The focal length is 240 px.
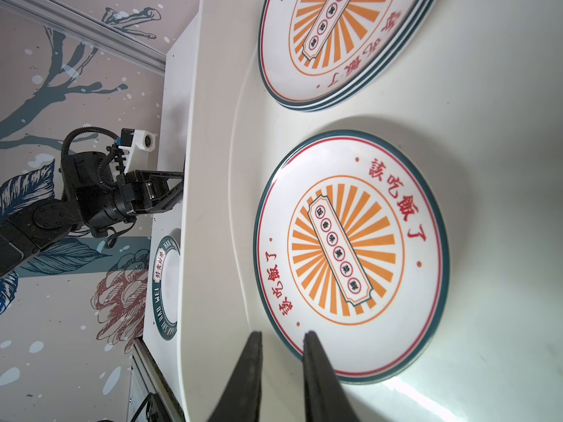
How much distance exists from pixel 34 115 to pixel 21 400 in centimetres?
58.9

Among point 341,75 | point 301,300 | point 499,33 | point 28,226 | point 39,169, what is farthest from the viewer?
point 39,169

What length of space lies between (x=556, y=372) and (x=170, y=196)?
1.478 feet

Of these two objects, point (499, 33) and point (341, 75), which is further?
point (341, 75)

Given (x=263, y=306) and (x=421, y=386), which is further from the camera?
(x=263, y=306)

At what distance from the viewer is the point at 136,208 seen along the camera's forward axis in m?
0.396

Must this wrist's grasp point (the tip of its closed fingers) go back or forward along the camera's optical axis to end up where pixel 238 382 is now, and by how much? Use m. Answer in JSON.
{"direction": "back", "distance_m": 0.026}

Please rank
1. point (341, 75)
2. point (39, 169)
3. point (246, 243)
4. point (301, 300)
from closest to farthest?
1. point (341, 75)
2. point (301, 300)
3. point (246, 243)
4. point (39, 169)

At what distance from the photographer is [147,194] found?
40.5cm

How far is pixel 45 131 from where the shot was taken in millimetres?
529

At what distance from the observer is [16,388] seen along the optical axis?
52.6 cm

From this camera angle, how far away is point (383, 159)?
0.526 ft

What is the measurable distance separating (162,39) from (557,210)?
0.751m

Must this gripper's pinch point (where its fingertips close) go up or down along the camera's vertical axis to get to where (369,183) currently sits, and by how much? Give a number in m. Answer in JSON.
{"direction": "up", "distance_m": 0.068}

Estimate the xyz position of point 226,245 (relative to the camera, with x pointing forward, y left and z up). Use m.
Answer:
(0.242, 0.056, -0.032)

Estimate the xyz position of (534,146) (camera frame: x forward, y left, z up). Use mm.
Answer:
(118, -127, 30)

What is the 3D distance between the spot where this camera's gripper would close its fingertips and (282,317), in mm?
137

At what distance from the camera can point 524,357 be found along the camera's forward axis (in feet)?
0.386

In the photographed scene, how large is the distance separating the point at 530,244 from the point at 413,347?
77 mm

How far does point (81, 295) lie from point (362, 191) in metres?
0.723

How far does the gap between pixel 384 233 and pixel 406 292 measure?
0.037 metres

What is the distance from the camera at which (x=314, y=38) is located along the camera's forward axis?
0.692 ft

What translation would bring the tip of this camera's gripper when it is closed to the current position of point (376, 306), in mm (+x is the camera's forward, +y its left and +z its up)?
(71, -67, -13)

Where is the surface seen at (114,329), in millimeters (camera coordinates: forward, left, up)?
(640, 448, -296)

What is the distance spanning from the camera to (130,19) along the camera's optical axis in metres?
0.532

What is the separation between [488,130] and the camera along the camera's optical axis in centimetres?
13.1
